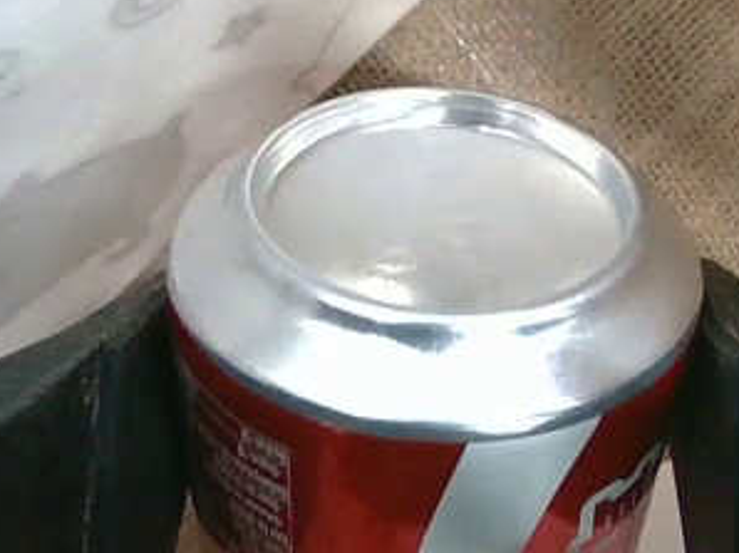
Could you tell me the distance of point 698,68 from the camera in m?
0.19

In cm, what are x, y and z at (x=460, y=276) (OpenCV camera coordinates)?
(1.0, 0.0, 10.7)

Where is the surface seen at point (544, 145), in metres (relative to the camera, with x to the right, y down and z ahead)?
(0.023, -0.017, 0.125)

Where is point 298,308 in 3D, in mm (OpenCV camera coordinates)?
(-7, 3, 104)

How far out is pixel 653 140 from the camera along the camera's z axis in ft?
0.65

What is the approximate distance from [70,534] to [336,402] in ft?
0.09

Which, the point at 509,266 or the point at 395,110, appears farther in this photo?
the point at 395,110

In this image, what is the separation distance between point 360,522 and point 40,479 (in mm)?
32

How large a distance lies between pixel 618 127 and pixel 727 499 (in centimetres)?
9.9

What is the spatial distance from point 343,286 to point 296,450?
17mm

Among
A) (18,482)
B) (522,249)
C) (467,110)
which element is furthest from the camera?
(467,110)

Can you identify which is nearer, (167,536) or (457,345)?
(457,345)

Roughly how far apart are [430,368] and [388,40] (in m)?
0.11

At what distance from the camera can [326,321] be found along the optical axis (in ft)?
0.34

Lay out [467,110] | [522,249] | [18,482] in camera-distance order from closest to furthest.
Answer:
[18,482] < [522,249] < [467,110]

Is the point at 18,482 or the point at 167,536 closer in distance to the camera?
the point at 18,482

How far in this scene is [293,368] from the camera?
102 millimetres

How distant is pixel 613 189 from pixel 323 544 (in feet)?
0.17

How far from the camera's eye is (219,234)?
114 millimetres

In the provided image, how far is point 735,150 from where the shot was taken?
0.647 feet

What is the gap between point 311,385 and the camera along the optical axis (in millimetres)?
101

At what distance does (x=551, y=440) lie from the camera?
0.10 meters

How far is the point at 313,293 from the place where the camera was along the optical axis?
4.06 inches
